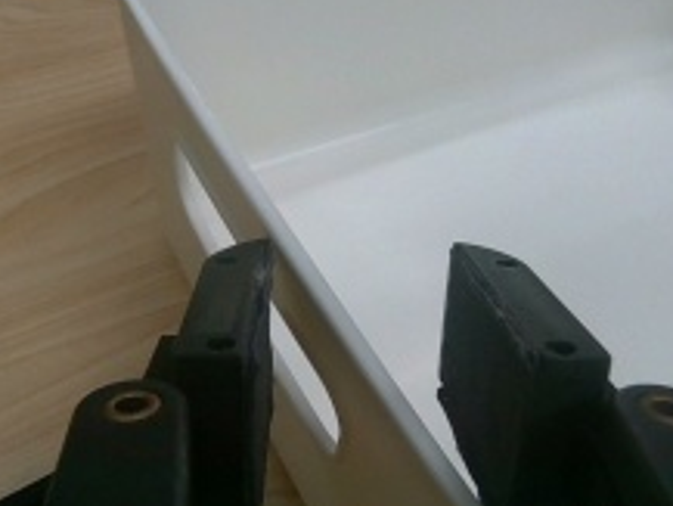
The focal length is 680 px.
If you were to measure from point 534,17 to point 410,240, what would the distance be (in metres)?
0.107

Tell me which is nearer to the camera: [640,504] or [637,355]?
[640,504]

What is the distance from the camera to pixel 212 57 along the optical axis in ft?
0.667

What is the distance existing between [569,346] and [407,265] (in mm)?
145

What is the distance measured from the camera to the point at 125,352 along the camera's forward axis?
0.189 m

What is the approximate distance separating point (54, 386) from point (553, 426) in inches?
5.79

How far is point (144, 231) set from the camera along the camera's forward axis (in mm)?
217

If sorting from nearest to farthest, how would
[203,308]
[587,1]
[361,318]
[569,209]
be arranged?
[203,308], [361,318], [569,209], [587,1]

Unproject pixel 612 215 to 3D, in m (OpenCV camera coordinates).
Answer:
(0.097, -0.013, 0.244)

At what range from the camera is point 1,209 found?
216 mm

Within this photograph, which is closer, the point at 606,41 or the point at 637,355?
the point at 637,355

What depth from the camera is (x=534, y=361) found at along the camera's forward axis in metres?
0.073

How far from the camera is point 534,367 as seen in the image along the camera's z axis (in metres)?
0.073

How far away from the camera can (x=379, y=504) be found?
10.0 centimetres

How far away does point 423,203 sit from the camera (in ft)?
0.775

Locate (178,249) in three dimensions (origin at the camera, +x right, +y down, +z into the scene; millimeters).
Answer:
(-47, -1, 199)

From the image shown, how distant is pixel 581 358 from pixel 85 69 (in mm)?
247
